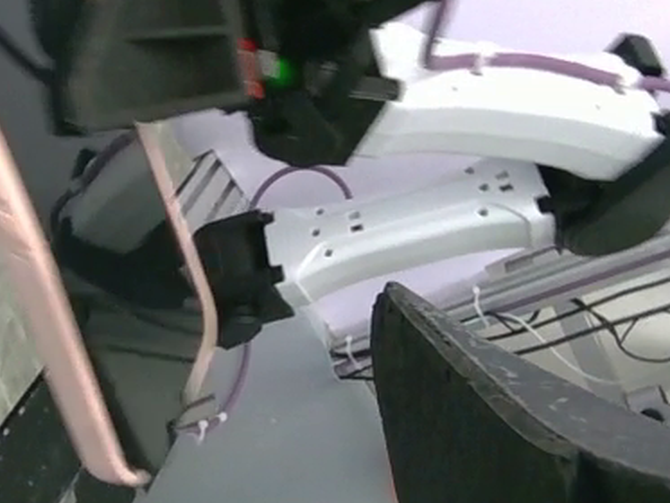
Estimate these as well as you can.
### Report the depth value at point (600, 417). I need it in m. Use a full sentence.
Point (600, 417) has a depth from the camera of 0.090 meters.

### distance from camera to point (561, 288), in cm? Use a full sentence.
The depth of point (561, 288) is 87.6 centimeters.

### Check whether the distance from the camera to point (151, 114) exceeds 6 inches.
yes

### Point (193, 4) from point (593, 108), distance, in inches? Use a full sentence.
A string stretched from point (193, 4) to point (593, 108) would measure 11.5 inches.

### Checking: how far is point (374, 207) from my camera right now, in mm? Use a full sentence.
The distance between the lens and point (374, 207) is 569 millimeters.

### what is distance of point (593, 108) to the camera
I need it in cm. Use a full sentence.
From the lens, point (593, 108) is about 46.1 centimeters away.

